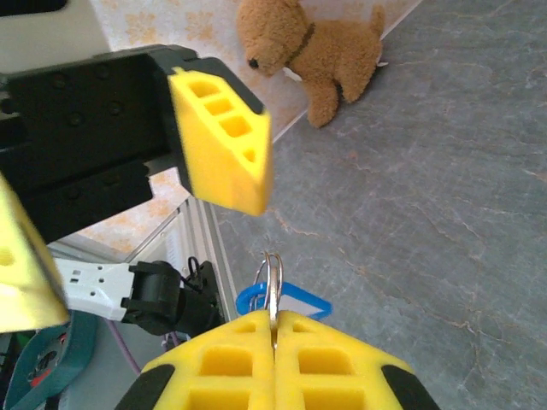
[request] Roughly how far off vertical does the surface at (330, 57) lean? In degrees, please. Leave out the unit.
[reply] 16
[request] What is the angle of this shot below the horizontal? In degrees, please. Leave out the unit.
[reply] 39
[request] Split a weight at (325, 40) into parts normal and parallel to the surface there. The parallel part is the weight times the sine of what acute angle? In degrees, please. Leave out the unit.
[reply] 55
